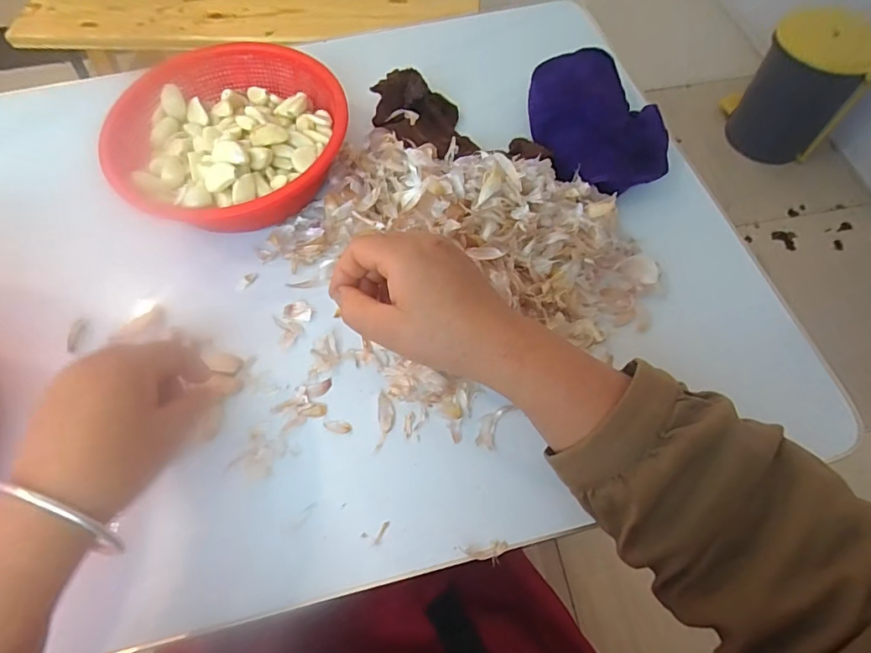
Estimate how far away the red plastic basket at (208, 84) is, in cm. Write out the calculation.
Edge pixels: (99, 134), (346, 134)
Actual size ≈ 22.9 cm
Size in the image = 346 − 99 = 247 px
Focal length ≈ 490 px
Depth = focal length × actual size / size in the image = 490 × 22.9 / 247 = 45.4 cm
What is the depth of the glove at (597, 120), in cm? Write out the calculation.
Edge pixels: (599, 48), (600, 191)
Actual size ≈ 13.6 cm
Size in the image = √((600 − 599)² + (191 − 48)²) = 143 px
Depth = focal length × actual size / size in the image = 490 × 13.6 / 143 = 46.6 cm
